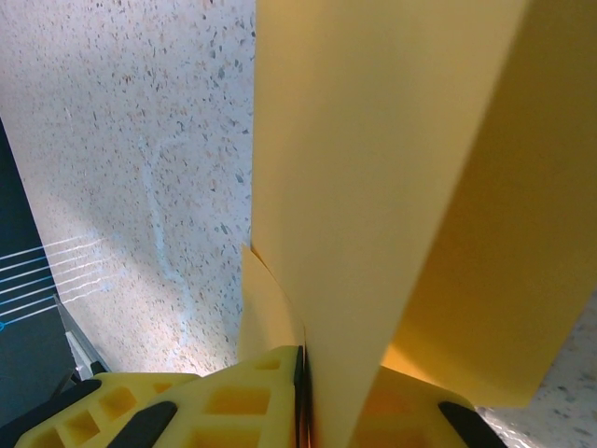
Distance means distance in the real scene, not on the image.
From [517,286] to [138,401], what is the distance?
129mm

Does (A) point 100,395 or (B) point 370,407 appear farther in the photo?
(A) point 100,395

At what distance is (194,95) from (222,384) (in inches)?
4.16

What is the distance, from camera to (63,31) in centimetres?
21.6

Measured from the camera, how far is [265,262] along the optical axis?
0.424 feet

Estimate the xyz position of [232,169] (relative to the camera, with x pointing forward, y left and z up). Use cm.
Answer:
(13.1, 2.4, 2.1)

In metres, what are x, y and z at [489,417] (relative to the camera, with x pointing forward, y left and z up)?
(0.085, -0.045, -0.045)

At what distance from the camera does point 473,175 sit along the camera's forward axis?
0.070 metres

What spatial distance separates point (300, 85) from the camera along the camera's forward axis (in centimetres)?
9.5

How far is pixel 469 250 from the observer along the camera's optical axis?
0.074 metres

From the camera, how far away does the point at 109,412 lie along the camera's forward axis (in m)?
0.127

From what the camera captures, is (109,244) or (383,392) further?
(109,244)

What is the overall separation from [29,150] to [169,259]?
32.8 cm

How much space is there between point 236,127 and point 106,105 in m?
0.122

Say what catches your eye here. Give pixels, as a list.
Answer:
- paper (373,186)

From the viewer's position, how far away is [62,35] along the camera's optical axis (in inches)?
8.68

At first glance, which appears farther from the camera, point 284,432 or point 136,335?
point 136,335

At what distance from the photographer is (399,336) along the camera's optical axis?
9.0 centimetres
